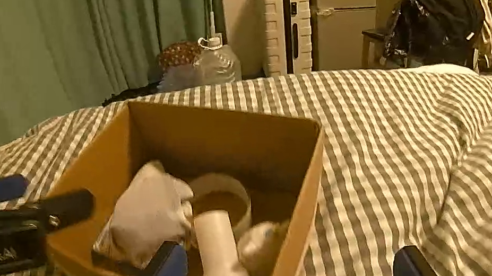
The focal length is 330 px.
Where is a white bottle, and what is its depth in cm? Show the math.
Position in the image: (218, 66)
Opposite edges: (193, 64), (236, 56)
Apparent size = √((236 − 193)² + (64 − 56)²) = 44 px
True size ≈ 22.9 cm
Depth = focal length × true size / apparent size = 330 × 22.9 / 44 = 171.7 cm
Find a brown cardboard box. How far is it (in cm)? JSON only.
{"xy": [275, 154], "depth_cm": 32.9}
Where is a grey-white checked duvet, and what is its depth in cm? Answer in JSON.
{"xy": [490, 174], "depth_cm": 34.6}
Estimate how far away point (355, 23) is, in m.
1.91
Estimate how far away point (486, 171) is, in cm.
35.1
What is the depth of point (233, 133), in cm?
32.3
